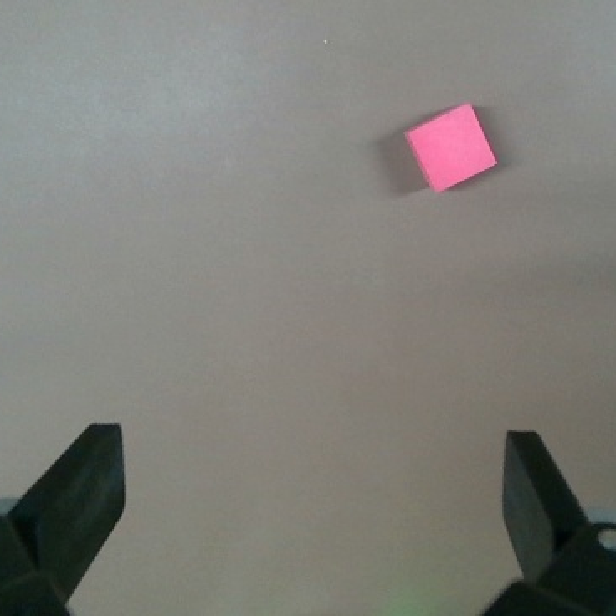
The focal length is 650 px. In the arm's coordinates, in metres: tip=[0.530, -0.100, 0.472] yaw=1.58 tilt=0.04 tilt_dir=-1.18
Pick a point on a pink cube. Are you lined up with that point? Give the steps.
Pink cube: at (451, 146)
Where the gripper would land: (363, 234)
Error right in the picture: about 0.080 m
Error up in the picture: about 0.083 m
Picture right, in the arm's axes = (cos(yaw), sin(yaw)) = (cos(1.58), sin(1.58)) = (-0.009, 1.000)
Picture up, in the arm's axes = (-sin(yaw), cos(yaw)) = (-1.000, -0.009)
Move = error right * picture right + error up * picture up = 0.080 * (-0.009, 1.000) + 0.083 * (-1.000, -0.009) = (-0.084, 0.079) m
New position = tip + move = (0.530, -0.100) + (-0.084, 0.079) = (0.446, -0.021) m
Length of the move = sqrt((-0.084)^2 + 0.079^2) = 0.115 m
Lined up (within 0.02 m)? 0.115 >= 0.02, so no
